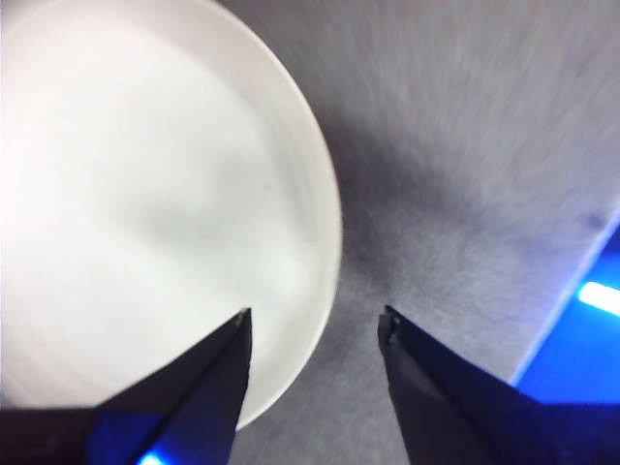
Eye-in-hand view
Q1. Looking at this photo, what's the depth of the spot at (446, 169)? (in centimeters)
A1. 17.0 cm.

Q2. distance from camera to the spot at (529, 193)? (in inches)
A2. 6.5 in.

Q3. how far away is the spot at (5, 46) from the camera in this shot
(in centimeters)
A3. 19.0 cm.

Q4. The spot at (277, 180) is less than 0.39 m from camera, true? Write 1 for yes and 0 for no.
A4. 1

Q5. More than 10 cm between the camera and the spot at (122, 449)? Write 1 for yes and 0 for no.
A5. 0

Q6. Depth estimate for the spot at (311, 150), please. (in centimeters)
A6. 16.7 cm.

